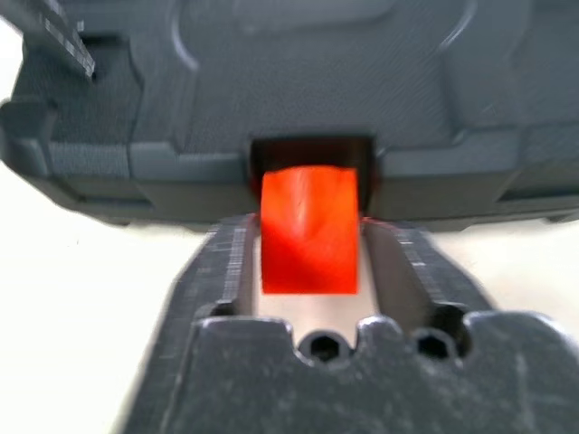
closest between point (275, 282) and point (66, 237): point (275, 282)
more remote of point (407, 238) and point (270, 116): point (270, 116)
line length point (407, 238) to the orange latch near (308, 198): 0.028 meters
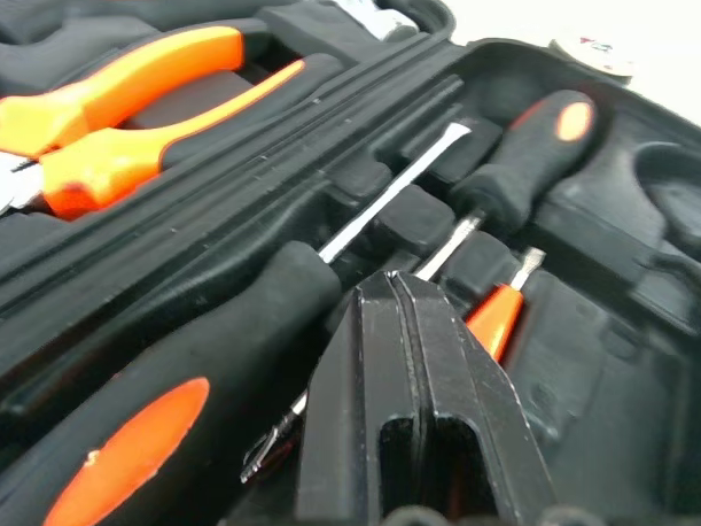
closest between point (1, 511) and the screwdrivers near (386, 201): point (1, 511)
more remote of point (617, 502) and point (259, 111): point (259, 111)
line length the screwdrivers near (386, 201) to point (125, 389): 0.080 meters
